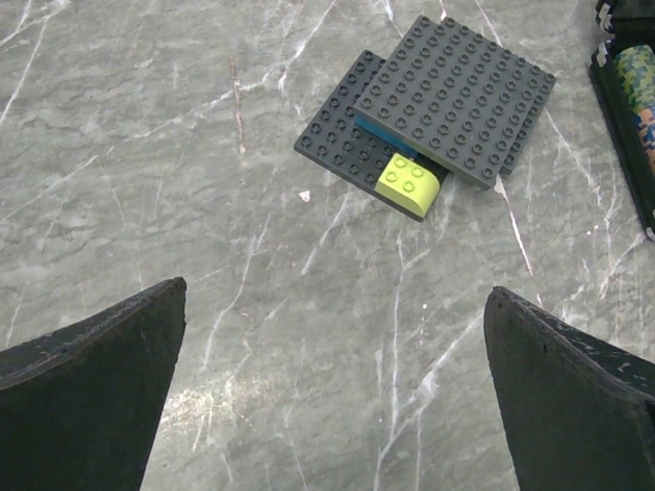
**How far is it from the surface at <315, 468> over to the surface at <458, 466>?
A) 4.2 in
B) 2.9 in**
A)

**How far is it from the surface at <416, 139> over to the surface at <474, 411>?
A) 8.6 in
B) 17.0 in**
A)

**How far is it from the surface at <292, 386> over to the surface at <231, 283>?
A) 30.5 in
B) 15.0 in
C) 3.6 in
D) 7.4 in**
C)

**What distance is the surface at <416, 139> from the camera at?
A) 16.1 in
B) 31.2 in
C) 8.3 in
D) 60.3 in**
A)

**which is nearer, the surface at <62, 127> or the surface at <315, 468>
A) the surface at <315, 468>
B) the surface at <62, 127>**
A)

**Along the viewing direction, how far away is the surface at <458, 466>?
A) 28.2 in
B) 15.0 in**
B)

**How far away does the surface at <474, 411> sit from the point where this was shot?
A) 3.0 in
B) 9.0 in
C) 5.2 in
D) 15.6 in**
D)

